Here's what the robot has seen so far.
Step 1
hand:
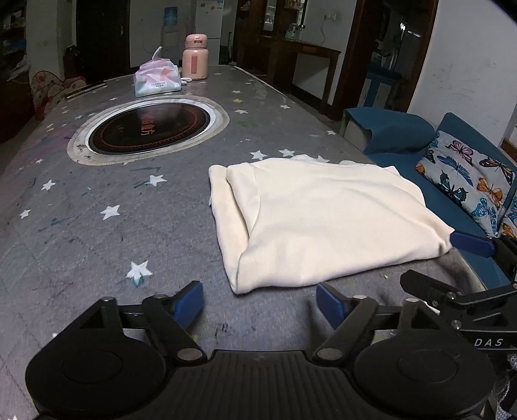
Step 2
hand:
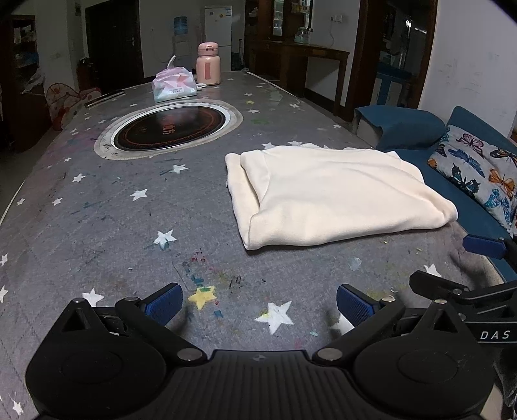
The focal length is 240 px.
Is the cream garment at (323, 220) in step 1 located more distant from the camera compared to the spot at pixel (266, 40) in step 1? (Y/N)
N

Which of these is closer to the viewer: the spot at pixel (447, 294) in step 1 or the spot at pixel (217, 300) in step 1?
the spot at pixel (447, 294) in step 1

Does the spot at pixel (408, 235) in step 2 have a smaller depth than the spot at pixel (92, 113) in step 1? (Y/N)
Y

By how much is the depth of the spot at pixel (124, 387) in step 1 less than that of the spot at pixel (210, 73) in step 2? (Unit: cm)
59.8 cm

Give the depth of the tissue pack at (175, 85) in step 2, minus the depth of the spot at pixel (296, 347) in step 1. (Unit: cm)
38.3 cm

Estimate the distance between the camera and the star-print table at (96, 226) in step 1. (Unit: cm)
20.7 cm

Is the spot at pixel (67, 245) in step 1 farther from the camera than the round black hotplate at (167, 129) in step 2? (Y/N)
N

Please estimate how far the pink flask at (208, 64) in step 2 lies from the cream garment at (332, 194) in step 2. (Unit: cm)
64.5 cm

